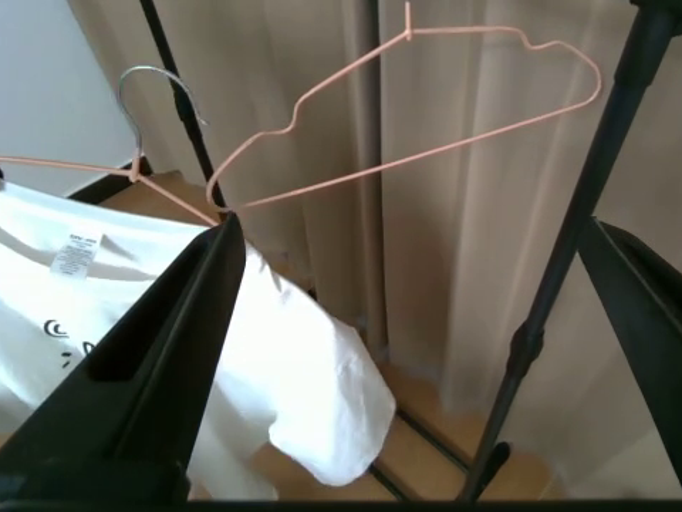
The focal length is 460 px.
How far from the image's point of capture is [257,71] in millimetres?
900

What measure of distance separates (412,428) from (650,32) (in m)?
1.161

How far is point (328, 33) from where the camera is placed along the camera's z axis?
0.676 meters

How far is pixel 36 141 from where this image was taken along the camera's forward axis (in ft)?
5.387

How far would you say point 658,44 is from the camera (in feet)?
0.802

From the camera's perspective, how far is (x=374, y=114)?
768 millimetres

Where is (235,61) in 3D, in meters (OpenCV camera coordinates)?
(-0.206, -0.382, 0.915)

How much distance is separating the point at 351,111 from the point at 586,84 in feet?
1.277

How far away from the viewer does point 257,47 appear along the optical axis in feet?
2.789

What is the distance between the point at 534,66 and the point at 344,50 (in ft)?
0.961

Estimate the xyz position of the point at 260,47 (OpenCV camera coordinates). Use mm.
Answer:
(-144, -380, 845)

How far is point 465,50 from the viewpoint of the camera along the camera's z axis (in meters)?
0.555

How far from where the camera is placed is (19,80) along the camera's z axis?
151.4 centimetres

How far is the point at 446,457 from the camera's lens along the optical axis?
3.838 ft

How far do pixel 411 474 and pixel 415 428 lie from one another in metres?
0.115

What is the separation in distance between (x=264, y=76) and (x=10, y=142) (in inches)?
46.32

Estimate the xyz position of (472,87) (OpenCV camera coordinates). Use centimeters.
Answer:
(17.4, -22.2, 58.9)
